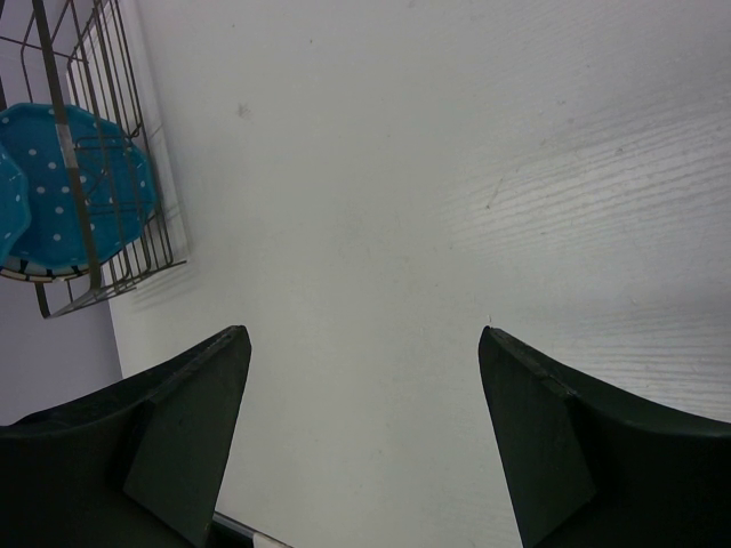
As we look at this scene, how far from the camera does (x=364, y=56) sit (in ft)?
1.038

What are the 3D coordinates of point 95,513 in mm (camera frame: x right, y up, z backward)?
(-40, -36, -67)

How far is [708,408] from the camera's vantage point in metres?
0.203

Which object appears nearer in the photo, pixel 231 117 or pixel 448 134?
pixel 448 134

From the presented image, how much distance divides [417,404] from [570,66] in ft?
0.756

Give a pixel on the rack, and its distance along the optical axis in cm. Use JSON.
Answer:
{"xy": [109, 69], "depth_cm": 59.8}

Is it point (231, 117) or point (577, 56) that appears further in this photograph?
point (231, 117)

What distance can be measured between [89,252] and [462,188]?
0.368 meters

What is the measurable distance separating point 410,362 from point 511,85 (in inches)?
7.47

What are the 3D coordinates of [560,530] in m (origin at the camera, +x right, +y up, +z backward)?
(0.038, -0.050, -0.085)

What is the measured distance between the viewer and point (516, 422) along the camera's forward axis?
109mm

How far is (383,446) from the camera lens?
0.350 meters

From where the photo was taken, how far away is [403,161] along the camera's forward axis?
30.5 centimetres

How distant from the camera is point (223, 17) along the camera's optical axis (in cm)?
42.9

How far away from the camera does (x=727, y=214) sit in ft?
0.624

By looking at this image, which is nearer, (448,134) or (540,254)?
(540,254)

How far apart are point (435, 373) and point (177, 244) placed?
0.385 metres

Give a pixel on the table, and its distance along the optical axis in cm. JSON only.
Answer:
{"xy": [457, 171], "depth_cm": 27.8}

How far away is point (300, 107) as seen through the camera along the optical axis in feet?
1.210
